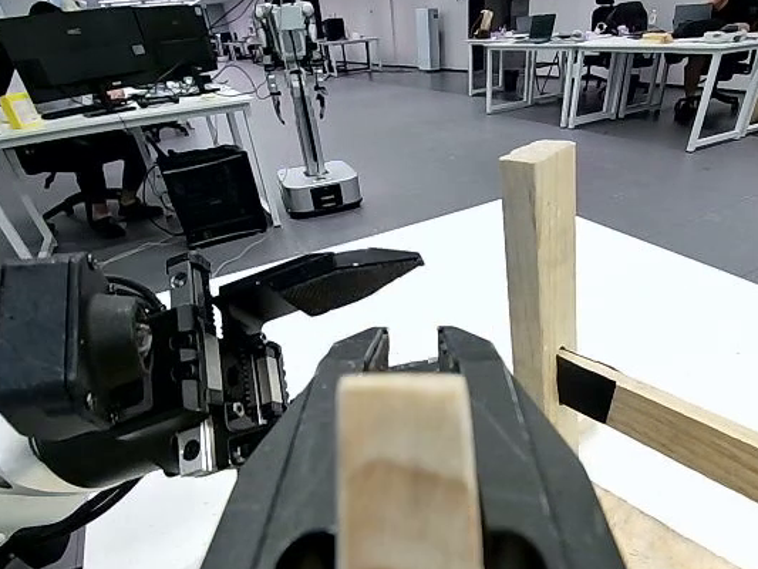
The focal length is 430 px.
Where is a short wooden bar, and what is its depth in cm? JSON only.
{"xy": [401, 515], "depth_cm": 5.7}
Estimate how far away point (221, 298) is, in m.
0.202
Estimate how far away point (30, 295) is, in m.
0.147
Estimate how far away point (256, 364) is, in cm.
21.4
